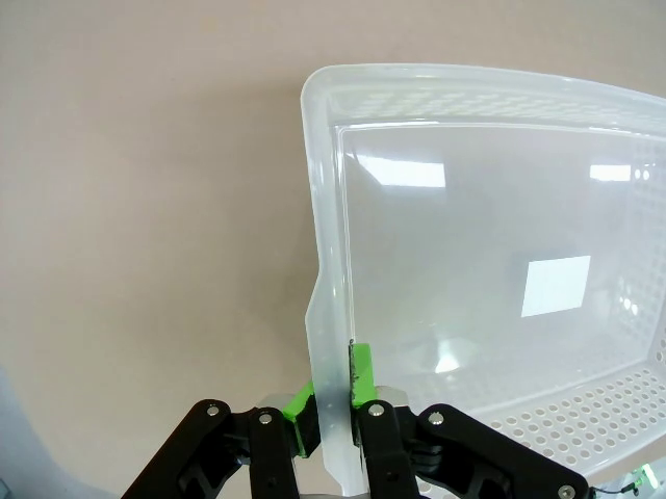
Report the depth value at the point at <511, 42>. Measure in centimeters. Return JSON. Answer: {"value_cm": 17.0}
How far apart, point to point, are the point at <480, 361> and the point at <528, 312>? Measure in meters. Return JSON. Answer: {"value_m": 0.044}
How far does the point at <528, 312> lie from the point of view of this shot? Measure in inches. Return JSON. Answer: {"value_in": 8.3}
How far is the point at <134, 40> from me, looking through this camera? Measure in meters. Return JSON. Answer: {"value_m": 0.176}
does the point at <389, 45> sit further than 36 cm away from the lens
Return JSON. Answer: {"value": false}
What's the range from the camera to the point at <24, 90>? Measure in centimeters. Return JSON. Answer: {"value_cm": 18.4}
